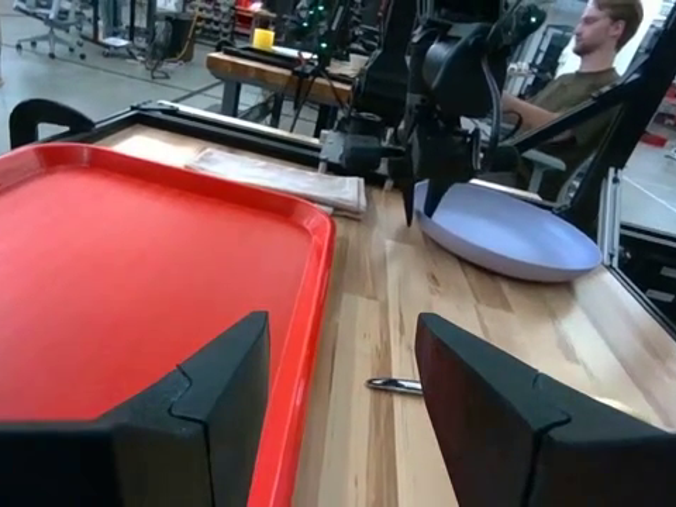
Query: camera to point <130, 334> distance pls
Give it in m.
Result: 0.308 m
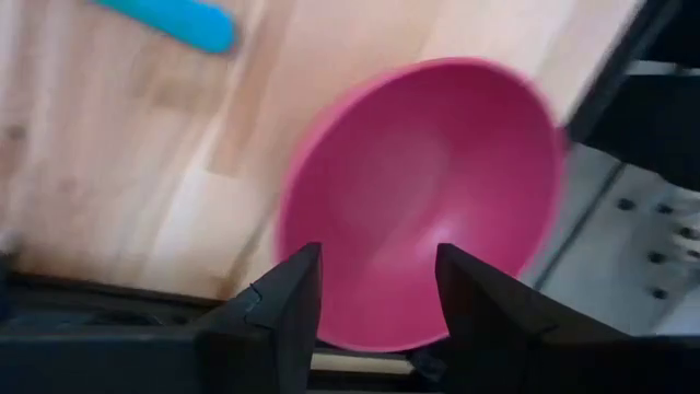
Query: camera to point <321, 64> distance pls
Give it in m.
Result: 0.200 m
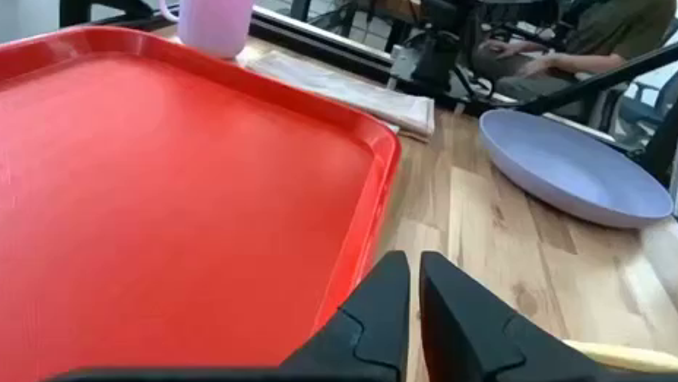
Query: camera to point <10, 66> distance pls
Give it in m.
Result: 0.429 m
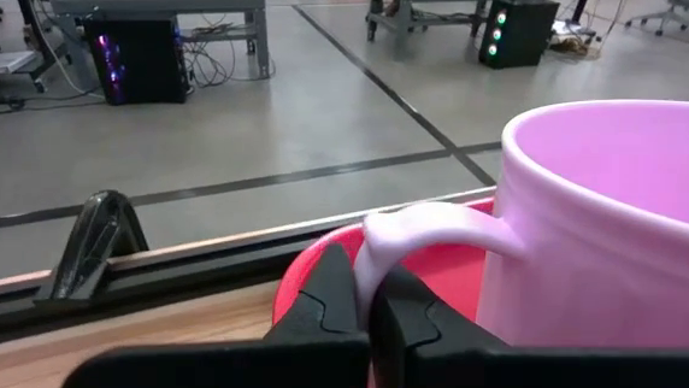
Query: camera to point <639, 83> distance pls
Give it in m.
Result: 3.006 m
